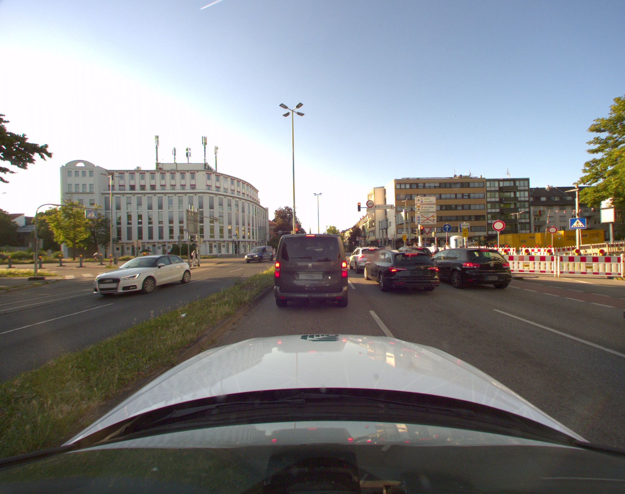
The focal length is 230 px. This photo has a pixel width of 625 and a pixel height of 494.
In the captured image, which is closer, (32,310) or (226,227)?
(32,310)

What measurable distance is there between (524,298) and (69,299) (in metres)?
14.8

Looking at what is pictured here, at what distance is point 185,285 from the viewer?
410 inches

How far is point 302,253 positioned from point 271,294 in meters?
2.72

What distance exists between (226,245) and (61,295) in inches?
2100

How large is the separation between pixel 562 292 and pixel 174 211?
66.0m

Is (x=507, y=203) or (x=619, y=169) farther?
(x=507, y=203)

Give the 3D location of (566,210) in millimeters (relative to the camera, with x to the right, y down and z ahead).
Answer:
(64947, -9028, 60861)

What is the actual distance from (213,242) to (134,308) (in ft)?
190

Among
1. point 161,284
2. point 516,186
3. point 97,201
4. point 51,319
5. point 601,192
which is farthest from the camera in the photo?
point 516,186

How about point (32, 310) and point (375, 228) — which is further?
point (375, 228)

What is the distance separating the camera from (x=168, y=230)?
187 ft

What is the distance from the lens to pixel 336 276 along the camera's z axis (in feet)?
18.5

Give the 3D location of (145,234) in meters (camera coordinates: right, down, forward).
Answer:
(-41.25, -2.65, 56.34)

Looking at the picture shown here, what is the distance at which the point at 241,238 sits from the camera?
65326mm

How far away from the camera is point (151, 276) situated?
8936mm

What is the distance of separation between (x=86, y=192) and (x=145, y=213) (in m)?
13.2

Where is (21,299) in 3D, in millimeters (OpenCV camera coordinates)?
(-11452, 2074, 9056)

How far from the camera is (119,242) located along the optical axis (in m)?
55.9

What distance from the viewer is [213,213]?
58.8m

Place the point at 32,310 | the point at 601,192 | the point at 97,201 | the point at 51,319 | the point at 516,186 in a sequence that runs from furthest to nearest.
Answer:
the point at 516,186 → the point at 97,201 → the point at 601,192 → the point at 32,310 → the point at 51,319

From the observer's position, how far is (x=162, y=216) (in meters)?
56.7

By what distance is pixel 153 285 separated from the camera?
8958 mm
